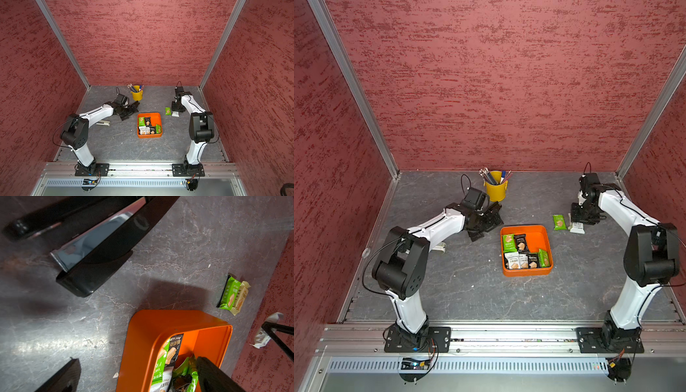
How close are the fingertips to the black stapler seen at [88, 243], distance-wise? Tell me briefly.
The fingertips are 0.097 meters from the black stapler seen at [88, 243].
